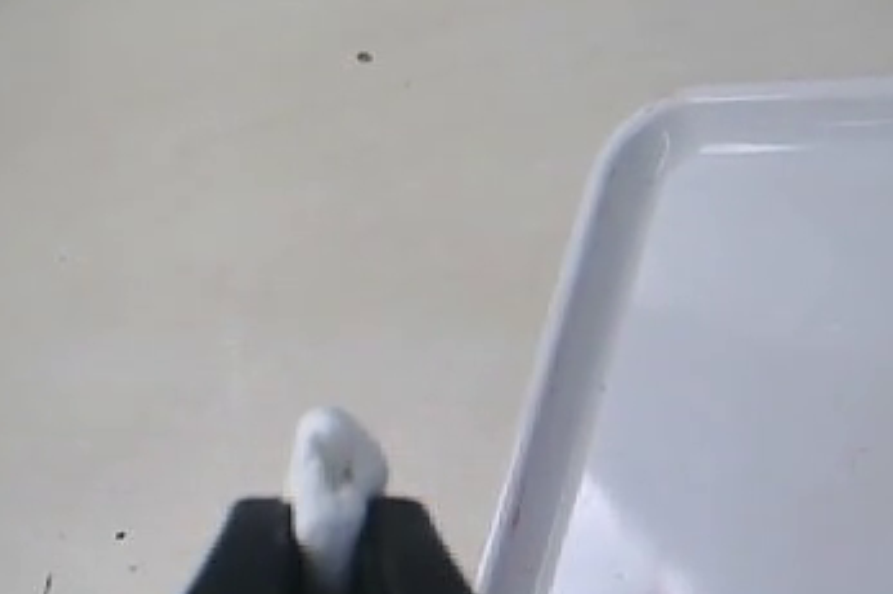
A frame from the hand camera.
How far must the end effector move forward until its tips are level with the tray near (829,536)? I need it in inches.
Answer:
6.4 inches.
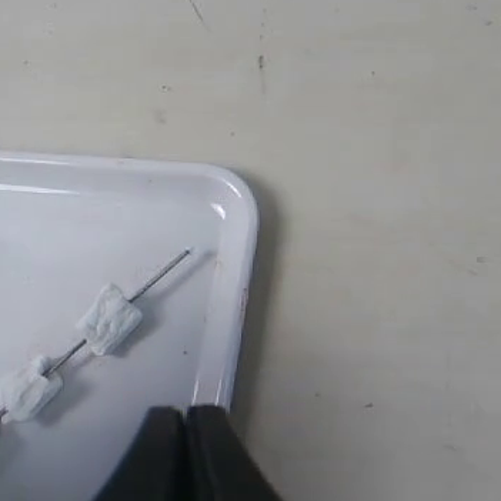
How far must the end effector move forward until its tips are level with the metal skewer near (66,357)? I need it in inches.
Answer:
7.8 inches.
